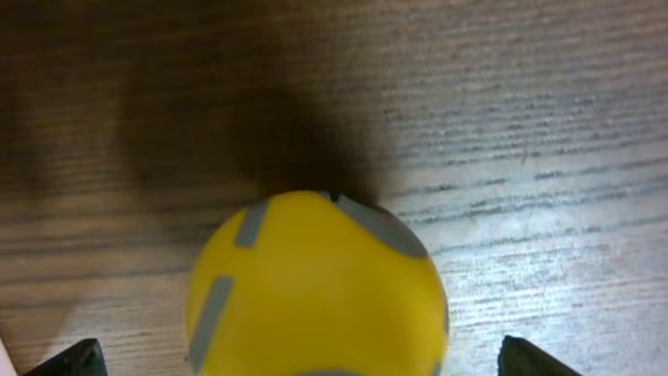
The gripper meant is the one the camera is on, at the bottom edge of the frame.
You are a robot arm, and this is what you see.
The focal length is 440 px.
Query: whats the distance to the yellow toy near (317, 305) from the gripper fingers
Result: 2.5 centimetres
